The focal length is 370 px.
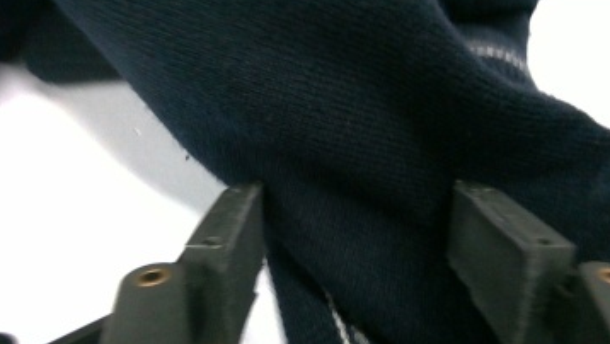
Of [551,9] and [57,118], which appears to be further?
[551,9]

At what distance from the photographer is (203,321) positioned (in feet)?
0.22

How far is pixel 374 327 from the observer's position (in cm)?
9.1

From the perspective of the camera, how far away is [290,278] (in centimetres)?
10.0

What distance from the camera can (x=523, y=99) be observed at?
0.279 feet

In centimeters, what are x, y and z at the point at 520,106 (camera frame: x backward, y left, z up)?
(-8.5, -5.1, 1.6)

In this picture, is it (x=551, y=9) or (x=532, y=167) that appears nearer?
(x=532, y=167)

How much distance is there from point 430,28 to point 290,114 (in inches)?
1.51

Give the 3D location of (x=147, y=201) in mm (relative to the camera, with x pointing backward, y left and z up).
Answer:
(-130, 54, -10)

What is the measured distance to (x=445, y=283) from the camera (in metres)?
0.09

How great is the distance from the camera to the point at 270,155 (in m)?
0.10

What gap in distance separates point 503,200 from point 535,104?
0.079 feet

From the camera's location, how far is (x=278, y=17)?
0.286 feet

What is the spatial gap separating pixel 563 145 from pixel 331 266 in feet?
0.21

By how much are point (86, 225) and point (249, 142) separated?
67 mm

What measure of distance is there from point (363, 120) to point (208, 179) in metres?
0.06

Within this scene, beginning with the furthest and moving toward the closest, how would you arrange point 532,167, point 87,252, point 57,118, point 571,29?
point 571,29 → point 57,118 → point 87,252 → point 532,167

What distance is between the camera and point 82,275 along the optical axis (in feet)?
0.38

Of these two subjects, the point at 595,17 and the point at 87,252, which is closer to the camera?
the point at 87,252

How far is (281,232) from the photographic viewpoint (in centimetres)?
10.2

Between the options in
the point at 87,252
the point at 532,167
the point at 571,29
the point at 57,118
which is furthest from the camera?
the point at 571,29

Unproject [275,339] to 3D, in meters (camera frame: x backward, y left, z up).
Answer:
(-0.095, 0.008, -0.043)

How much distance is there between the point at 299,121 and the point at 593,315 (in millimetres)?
70
